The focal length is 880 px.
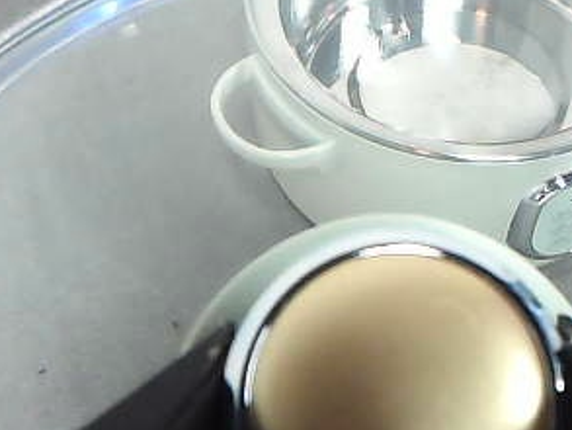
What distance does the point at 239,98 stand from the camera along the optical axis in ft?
1.49

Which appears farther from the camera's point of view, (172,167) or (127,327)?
(172,167)

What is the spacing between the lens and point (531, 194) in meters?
0.40

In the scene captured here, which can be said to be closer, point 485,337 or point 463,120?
point 485,337

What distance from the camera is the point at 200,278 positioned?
51.9 cm

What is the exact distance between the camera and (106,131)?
579mm

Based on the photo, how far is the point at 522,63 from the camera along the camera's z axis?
1.756ft

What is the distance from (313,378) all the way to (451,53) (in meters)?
0.46

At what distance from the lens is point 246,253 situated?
0.53 meters

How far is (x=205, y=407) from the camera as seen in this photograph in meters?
0.11

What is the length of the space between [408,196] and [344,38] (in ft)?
0.45

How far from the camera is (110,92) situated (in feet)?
1.95

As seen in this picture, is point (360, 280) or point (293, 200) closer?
point (360, 280)

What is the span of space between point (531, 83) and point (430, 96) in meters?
0.07

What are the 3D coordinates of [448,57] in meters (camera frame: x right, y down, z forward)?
(0.101, -0.098, 0.542)

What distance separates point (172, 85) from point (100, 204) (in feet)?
0.32

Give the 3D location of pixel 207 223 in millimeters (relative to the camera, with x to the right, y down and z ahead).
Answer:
(-46, 5, 538)
